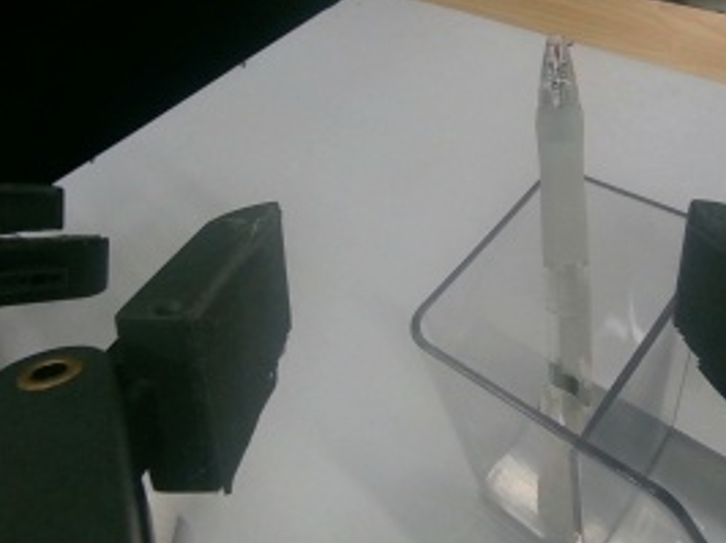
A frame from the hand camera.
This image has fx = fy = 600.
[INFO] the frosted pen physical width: 11 millimetres
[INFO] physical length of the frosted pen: 91 millimetres
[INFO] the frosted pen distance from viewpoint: 139 millimetres
